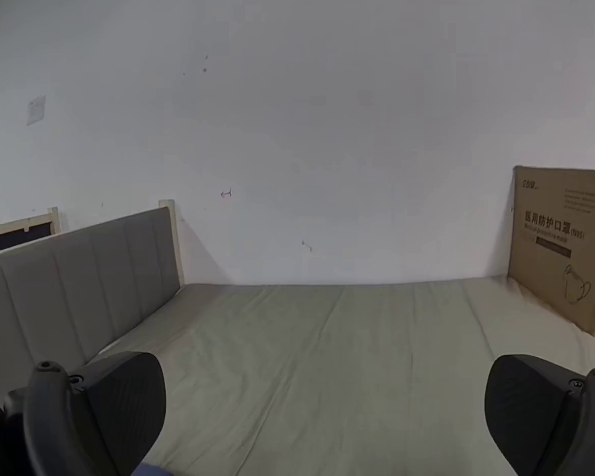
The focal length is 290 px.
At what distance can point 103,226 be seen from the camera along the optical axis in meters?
0.78

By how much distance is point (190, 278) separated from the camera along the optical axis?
1.29 m

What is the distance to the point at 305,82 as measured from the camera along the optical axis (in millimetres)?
1025

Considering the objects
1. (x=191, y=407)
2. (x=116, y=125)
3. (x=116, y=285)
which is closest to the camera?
(x=191, y=407)

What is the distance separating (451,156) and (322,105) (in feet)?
1.82

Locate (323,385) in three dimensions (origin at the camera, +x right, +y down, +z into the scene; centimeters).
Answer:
(5.3, 33.2, 59.3)

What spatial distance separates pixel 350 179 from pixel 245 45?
72.1cm

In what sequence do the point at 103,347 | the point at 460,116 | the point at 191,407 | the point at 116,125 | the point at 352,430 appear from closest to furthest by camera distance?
1. the point at 352,430
2. the point at 191,407
3. the point at 103,347
4. the point at 460,116
5. the point at 116,125

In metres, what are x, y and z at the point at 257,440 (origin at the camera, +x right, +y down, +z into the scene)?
(-0.081, 0.373, 0.448)

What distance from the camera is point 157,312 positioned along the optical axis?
0.98 m

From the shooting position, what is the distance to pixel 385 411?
496mm

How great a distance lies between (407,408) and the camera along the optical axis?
0.49 m

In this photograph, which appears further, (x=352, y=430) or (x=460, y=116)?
(x=460, y=116)

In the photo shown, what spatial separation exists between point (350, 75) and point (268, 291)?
3.025ft

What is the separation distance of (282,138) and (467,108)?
2.534ft

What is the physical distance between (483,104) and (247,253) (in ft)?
3.89

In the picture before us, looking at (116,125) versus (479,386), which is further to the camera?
(116,125)

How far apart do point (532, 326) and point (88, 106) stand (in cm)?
213.0

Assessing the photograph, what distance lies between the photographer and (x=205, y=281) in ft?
4.21

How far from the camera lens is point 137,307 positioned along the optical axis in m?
0.91

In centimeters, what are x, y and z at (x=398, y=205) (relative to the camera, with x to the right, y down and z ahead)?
(39.9, -12.8, 108.9)

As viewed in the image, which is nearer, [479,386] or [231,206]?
[479,386]

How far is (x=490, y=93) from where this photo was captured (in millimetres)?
913
